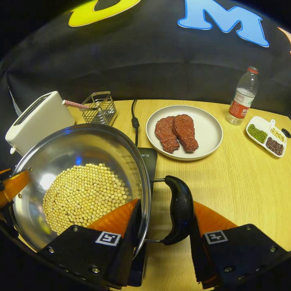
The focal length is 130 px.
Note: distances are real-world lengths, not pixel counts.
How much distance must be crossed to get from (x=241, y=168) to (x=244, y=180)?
38 mm

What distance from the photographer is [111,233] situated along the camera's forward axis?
0.068 metres

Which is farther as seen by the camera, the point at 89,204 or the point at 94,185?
the point at 94,185

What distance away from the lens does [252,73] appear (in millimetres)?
204

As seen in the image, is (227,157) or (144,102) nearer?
(227,157)

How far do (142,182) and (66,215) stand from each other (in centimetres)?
16.7

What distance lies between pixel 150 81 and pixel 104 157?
0.350 meters

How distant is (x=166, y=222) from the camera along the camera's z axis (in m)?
0.208

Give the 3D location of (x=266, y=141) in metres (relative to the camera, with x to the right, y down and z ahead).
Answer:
(0.358, -0.018, 0.263)

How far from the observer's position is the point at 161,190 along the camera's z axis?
10.05 inches

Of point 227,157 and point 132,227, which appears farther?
point 227,157

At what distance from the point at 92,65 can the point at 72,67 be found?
82 millimetres

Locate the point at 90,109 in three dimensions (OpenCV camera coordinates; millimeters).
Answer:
(-148, -108, 311)

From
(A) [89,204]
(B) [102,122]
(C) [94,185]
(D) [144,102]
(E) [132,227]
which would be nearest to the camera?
(E) [132,227]

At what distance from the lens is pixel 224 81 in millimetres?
353

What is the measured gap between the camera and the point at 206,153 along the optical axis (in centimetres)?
26.2

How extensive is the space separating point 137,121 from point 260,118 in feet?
1.463

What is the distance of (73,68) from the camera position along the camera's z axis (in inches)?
13.22

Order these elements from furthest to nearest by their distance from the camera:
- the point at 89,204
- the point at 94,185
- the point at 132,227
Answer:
the point at 94,185
the point at 89,204
the point at 132,227

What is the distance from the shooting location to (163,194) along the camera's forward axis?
9.81 inches

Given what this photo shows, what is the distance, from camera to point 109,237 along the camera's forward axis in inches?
2.46

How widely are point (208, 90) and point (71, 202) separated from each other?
0.552 metres

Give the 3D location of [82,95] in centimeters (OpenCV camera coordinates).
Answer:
(-25.6, -22.6, 44.4)
